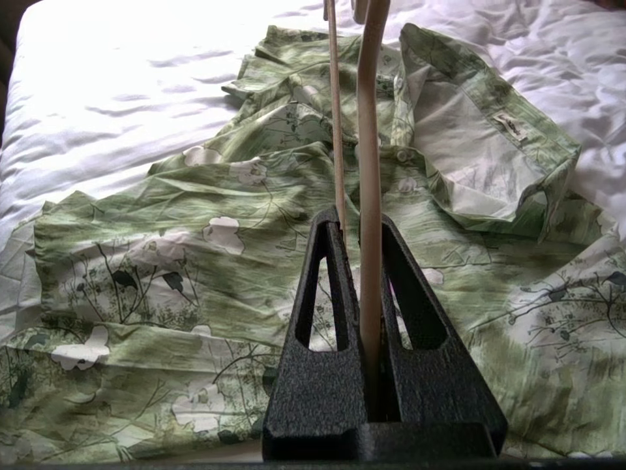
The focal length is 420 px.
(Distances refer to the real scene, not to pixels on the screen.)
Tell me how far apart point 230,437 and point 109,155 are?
0.38 meters

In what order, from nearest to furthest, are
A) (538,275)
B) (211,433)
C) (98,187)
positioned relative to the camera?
(211,433) < (538,275) < (98,187)

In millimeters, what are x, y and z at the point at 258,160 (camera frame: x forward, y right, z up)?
(493, -63, 87)

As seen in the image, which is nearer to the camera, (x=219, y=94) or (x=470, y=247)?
(x=470, y=247)

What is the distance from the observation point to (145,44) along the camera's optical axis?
26.35 inches

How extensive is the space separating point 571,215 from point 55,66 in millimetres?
753

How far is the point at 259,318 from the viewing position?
0.40 metres

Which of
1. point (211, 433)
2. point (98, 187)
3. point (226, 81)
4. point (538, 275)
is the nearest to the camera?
point (211, 433)

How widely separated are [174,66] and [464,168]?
451mm

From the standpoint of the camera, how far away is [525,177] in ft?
1.55

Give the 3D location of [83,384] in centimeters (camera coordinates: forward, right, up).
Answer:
(36.2, -19.6, -12.8)

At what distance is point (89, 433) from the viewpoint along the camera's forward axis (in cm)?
35.0

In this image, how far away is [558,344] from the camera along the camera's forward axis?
356 mm

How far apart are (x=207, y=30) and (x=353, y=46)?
0.25m

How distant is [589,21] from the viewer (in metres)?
0.64

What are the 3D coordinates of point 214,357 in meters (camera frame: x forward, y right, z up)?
(0.378, -0.088, -0.109)

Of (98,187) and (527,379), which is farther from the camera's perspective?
(98,187)

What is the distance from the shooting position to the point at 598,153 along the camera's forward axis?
488 millimetres

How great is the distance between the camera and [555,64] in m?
0.59

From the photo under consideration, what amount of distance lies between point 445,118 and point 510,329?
28.8cm

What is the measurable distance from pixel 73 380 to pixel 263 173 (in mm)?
276

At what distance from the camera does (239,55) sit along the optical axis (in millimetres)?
652
